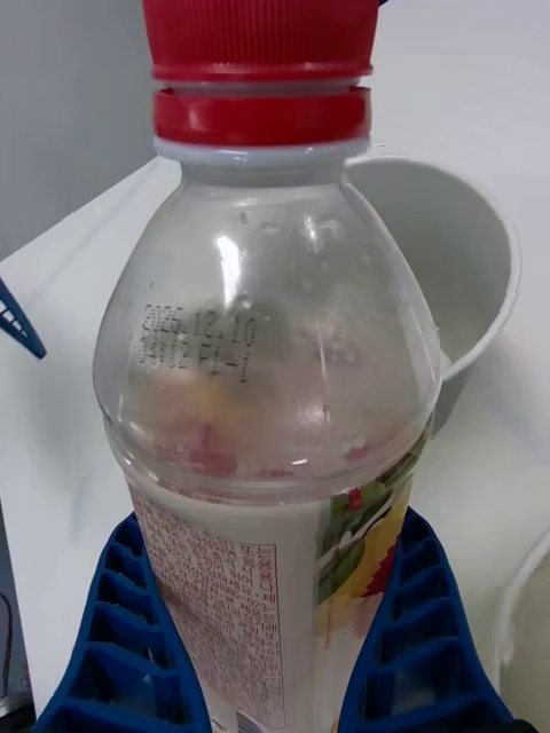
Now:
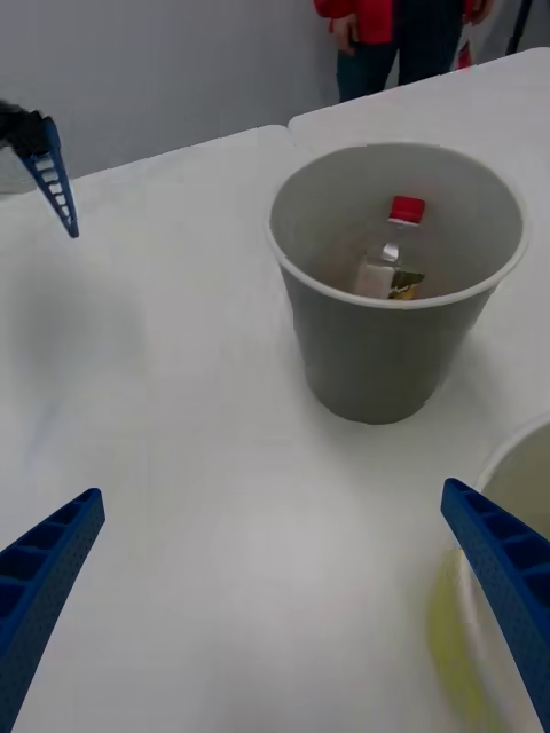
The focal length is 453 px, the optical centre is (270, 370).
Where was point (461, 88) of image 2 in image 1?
[429, 3]
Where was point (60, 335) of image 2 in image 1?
[73, 409]
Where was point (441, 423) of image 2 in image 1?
[471, 430]
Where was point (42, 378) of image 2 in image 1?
[68, 459]
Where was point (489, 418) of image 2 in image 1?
[523, 415]
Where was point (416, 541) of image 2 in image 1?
[465, 568]
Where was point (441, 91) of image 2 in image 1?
[407, 13]
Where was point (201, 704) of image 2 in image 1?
out of view
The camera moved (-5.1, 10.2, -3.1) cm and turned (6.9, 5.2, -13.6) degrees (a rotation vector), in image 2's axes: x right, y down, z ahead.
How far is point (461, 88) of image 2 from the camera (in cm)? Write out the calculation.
In image 1: (429, 3)
Lens distortion: too large to triangulate
Depth ≈ 86.8 cm
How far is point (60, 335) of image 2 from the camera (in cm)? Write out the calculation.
In image 1: (73, 409)
Lens distortion: small
Corrected for the turn = (73, 409) rotated by (-6.9, -5.2, 13.6) degrees = (9, 412)
Shift in y = 412 - 335 = 77 px
Pixels from centre = 412 - 370 = 42 px
Depth = (focal length * move down - pixels from centre * move ahead) / shift = (453 * 10.2 - 42 * (-3.1)) / 77 = (4620.6 - (-130.2)) / 77 = 4750.8 / 77 = 61.7 cm
